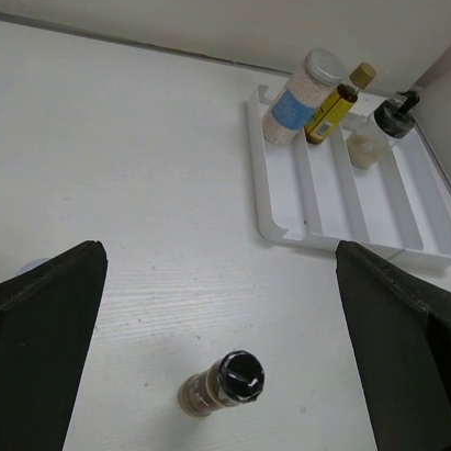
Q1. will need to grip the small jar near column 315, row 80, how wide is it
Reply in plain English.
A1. About 5.4 cm across.

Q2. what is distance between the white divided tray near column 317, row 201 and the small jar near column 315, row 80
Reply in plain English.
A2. That's roughly 17.8 cm.

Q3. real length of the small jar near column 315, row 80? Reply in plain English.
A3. close to 15.7 cm

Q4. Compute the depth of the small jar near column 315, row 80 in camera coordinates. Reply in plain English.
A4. Maybe 57.1 cm.

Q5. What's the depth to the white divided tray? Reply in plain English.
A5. That's 64.7 cm.

